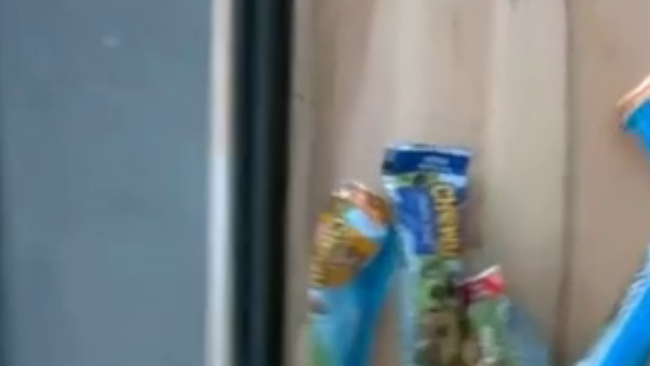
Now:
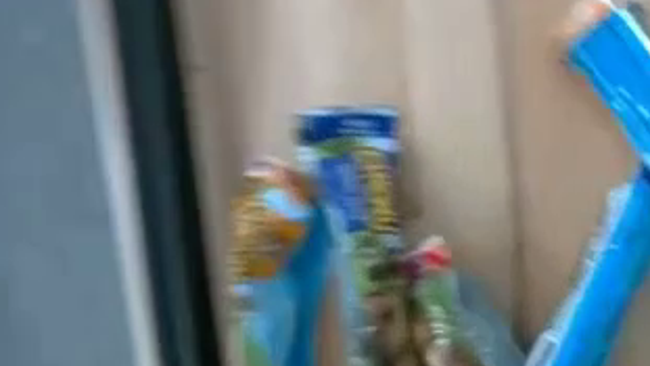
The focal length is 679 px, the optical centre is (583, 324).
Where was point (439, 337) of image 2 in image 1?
[486, 356]
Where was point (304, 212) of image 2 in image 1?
[379, 232]
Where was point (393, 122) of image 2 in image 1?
[468, 162]
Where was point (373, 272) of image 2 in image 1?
[433, 292]
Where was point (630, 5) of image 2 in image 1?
out of view
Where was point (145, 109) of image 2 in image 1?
[252, 129]
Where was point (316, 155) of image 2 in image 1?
[397, 184]
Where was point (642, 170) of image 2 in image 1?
out of view
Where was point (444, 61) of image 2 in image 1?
[517, 114]
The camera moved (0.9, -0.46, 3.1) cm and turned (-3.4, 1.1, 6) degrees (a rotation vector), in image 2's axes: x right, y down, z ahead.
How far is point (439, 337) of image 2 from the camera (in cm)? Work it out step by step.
Same point in image 1: (486, 356)
Lens distortion: small
With the camera's turn undone = (486, 356) rotated by (3.4, -1.1, -6) degrees = (475, 326)
Shift in x = 475 - 439 = 36 px
Pixels from centre = 475 - 583 = -108 px
Depth = (focal length * move right - pixels from centre * move ahead) / shift = (679 * 0.9 - (-108) * 3.1) / 36 = (611.1 - (-334.8)) / 36 = 945.9 / 36 = 26.3 cm
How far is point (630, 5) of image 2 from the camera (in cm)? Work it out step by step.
Same point in image 1: out of view, so can't triangulate
Depth by eye ≈ 25.1 cm
